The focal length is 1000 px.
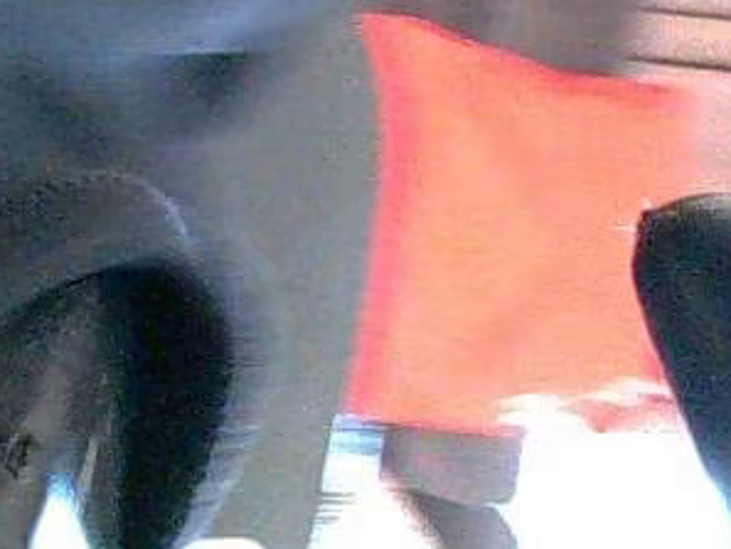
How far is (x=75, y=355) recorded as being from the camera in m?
0.074

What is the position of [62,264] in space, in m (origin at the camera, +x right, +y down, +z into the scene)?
(-0.023, -0.001, 0.076)

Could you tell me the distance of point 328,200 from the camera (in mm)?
378

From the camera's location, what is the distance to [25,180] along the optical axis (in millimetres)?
92

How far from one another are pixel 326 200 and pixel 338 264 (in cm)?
2.6

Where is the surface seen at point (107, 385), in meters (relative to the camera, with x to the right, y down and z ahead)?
(-0.020, 0.009, 0.078)

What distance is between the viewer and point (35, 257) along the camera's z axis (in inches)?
2.96

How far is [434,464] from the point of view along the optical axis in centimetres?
103.4

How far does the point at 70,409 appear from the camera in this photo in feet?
0.238

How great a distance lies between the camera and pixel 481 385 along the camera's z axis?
967 mm

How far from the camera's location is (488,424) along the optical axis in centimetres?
99.7

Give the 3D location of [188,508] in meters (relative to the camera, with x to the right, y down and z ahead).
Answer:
(-0.017, 0.022, 0.096)

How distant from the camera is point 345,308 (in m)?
0.392
